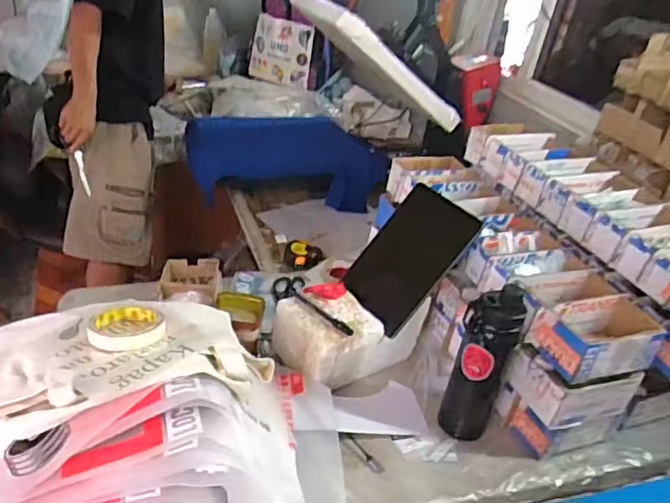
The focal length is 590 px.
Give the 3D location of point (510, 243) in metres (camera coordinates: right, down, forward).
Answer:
(0.312, -0.015, 1.074)

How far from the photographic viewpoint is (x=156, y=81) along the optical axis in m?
1.642

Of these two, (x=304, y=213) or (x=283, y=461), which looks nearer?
(x=283, y=461)

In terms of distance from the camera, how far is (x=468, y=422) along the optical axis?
0.959m

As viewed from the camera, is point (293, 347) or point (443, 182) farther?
point (443, 182)

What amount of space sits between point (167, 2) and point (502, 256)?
2005mm

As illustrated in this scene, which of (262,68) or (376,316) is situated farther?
(262,68)

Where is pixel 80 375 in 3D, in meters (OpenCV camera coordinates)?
(-0.287, 0.140, 0.644)

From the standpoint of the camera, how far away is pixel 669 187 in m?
1.142

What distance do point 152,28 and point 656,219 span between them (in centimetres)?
131.8

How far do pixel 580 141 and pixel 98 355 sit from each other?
109.5 centimetres

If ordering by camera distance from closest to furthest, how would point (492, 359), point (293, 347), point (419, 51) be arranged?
point (492, 359)
point (293, 347)
point (419, 51)

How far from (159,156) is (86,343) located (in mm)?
1604

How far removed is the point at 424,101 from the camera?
1625 mm

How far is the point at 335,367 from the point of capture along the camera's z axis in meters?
0.972

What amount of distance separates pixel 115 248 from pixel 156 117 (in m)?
0.757

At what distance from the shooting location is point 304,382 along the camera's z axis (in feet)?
3.102

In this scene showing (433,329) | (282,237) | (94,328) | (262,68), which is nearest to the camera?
(94,328)

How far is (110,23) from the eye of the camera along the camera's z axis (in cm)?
151.9

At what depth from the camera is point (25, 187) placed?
242.0cm

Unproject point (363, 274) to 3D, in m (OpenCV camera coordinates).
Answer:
(0.048, 0.040, 1.037)

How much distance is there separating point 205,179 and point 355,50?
52.0cm

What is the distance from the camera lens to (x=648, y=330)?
903mm
